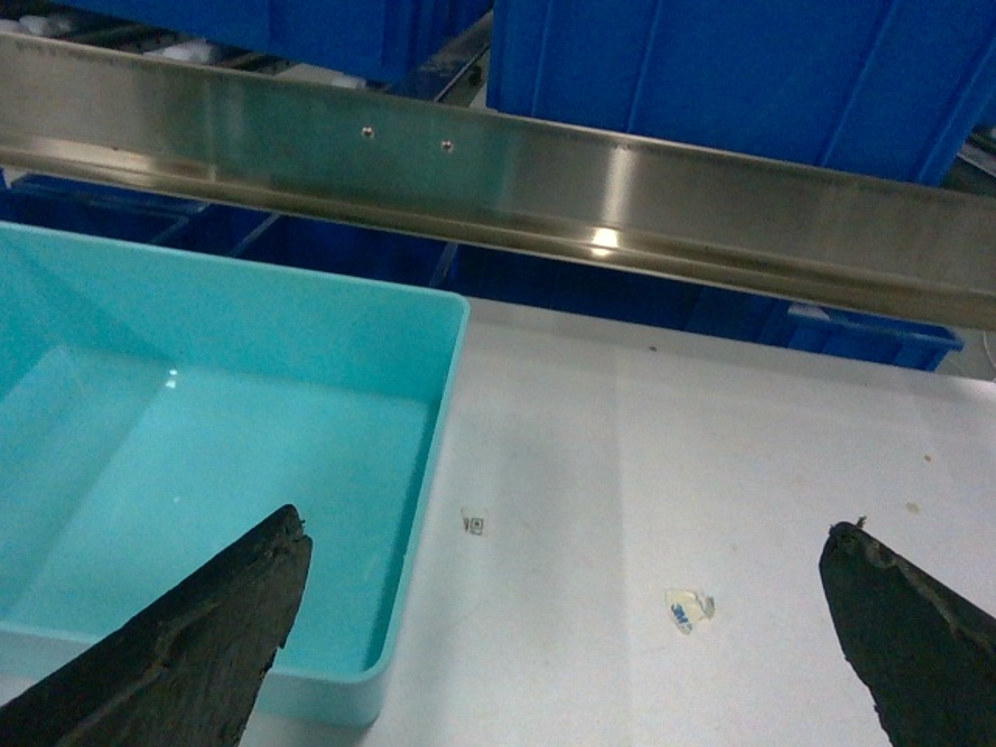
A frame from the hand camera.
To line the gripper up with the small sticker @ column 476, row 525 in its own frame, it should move 3.3 cm to the left and 20.8 cm down.
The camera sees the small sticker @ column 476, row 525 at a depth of 40.0 cm.
